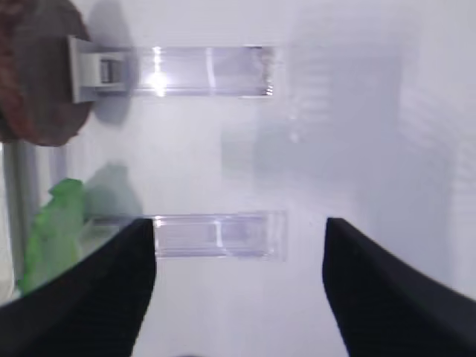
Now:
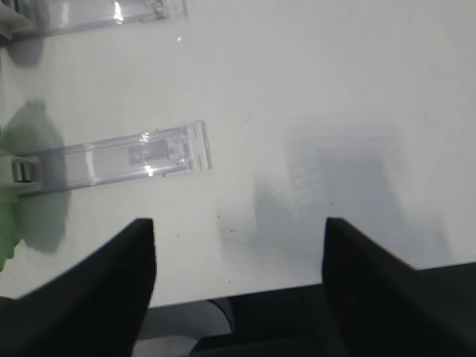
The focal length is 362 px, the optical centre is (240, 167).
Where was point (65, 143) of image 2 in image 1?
[145, 211]
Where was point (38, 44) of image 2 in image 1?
[125, 103]
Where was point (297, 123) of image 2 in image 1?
[381, 230]
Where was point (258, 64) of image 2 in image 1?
[355, 164]
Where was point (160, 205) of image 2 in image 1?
[230, 284]
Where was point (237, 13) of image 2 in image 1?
[346, 105]
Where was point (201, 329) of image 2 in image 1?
out of view
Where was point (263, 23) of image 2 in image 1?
[372, 121]
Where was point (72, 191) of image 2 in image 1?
hidden
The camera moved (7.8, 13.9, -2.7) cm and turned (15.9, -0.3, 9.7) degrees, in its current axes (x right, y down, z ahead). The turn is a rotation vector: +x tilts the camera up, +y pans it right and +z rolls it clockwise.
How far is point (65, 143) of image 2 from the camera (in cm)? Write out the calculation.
Match in image 1: (145, 211)
Lens distortion: small
Without the rotation = (145, 211) rotated by (-15.9, 0.3, -9.7) degrees = (158, 336)
Shift in y = 336 - 143 = 193 px
Pixels from centre = 336 - 167 = 169 px
Depth = (focal length · move down - pixels from centre · move ahead) / shift = (362 · 13.9 - 169 · (-2.7)) / 193 = (5031.8 - (-456.3)) / 193 = 5488.1 / 193 = 28.4 cm
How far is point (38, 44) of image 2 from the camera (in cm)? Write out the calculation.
Match in image 1: (125, 103)
Lens distortion: small
Without the rotation = (125, 103) rotated by (-15.9, 0.3, -9.7) degrees = (127, 224)
Shift in y = 224 - 44 = 180 px
Pixels from centre = 224 - 167 = 57 px
Depth = (focal length · move down - pixels from centre · move ahead) / shift = (362 · 13.9 - 57 · (-2.7)) / 180 = (5031.8 - (-153.9)) / 180 = 5185.7 / 180 = 28.8 cm
